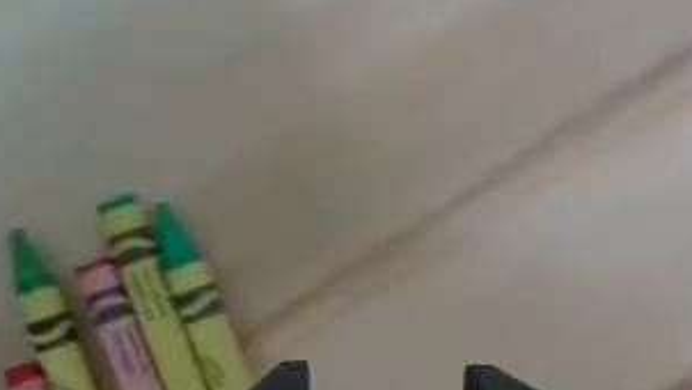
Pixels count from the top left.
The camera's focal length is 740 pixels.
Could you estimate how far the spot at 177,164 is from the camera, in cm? 15.3 centimetres
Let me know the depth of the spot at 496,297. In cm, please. 15.2 centimetres
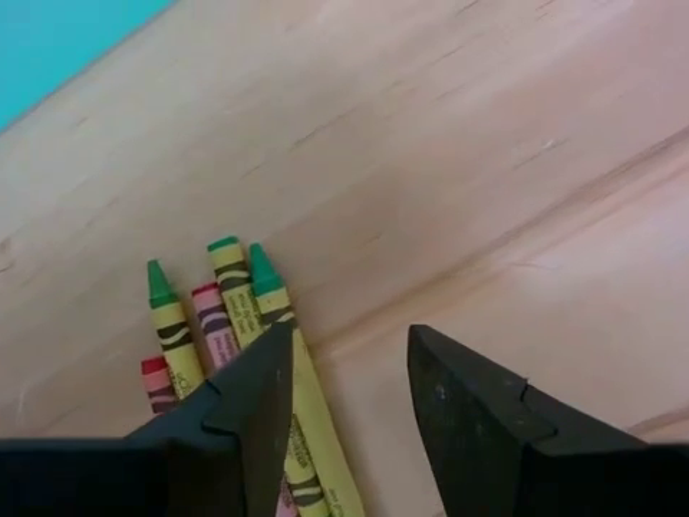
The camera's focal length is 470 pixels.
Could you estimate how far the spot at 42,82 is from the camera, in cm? 12.8 centimetres
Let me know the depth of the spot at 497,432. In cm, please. 6.7 centimetres
